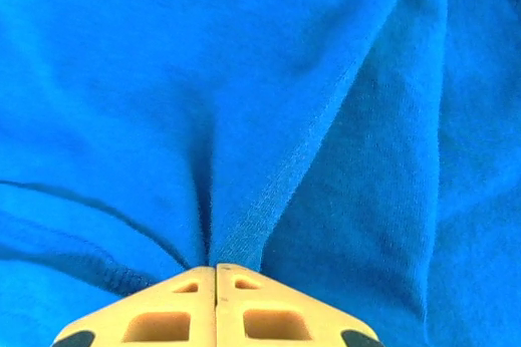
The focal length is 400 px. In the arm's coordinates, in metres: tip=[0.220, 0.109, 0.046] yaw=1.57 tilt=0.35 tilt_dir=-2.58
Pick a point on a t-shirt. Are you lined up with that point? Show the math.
T-shirt: pixel (193, 53)
Where the gripper would land: (224, 264)
Gap right in the picture ≈ -0.010 m
Gap up in the picture ≈ 0.056 m
Picture right, in the arm's axes = (cos(yaw), sin(yaw)) = (cos(1.57), sin(1.57)) = (0.001, 1.000)
Picture up, in the arm's axes = (-sin(yaw), cos(yaw)) = (-1.000, 0.001)
Move = gap right * picture right + gap up * picture up = -0.010 * (0.001, 1.000) + 0.056 * (-1.000, 0.001) = (-0.056, -0.010) m
New position = tip + move = (0.220, 0.109) + (-0.056, -0.010) = (0.164, 0.099) m
Length of the move = sqrt((-0.056)^2 + (-0.010)^2) = 0.057 m
Lined up (within 0.02 m)? 0.057 >= 0.02, so no
